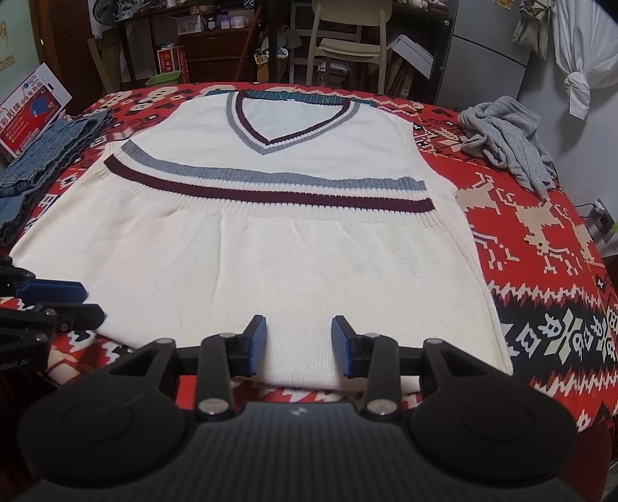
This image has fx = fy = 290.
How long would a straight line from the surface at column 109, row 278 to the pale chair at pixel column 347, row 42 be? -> 151.4 centimetres
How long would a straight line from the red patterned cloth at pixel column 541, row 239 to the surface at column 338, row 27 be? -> 183.8 centimetres
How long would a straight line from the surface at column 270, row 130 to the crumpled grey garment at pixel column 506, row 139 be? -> 34.9 centimetres
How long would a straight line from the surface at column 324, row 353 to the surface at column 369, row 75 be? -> 159.8 centimetres
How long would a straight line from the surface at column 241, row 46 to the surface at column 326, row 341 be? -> 182.1 centimetres
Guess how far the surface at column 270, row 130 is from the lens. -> 33.3 centimetres
